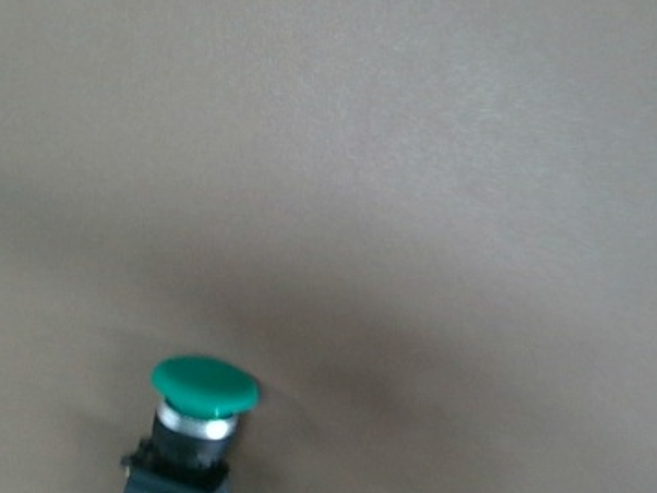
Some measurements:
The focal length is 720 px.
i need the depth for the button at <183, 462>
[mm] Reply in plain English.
From where the picture was taken, the button at <183, 462> is about 247 mm away.
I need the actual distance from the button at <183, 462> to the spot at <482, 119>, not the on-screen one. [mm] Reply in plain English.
The segment joining the button at <183, 462> and the spot at <482, 119> has a length of 162 mm.
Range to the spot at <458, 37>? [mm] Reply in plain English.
The camera is separated from the spot at <458, 37> by 258 mm.
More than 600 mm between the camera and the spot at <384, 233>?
nope
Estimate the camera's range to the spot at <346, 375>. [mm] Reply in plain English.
The spot at <346, 375> lies at roughly 268 mm from the camera.
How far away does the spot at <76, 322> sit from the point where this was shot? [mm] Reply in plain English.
In camera coordinates, the spot at <76, 322> has a depth of 276 mm.
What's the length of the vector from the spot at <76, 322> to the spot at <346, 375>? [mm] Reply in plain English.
From the spot at <76, 322> to the spot at <346, 375> it is 106 mm.
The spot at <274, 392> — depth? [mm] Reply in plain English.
As far as I can tell, the spot at <274, 392> is 271 mm from the camera.
